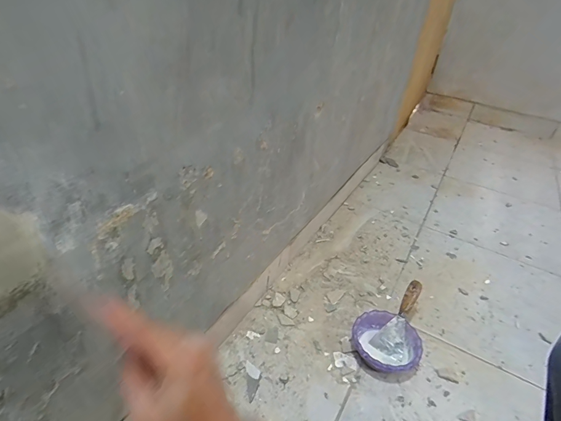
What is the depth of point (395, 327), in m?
0.69
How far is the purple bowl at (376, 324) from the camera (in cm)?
67.7
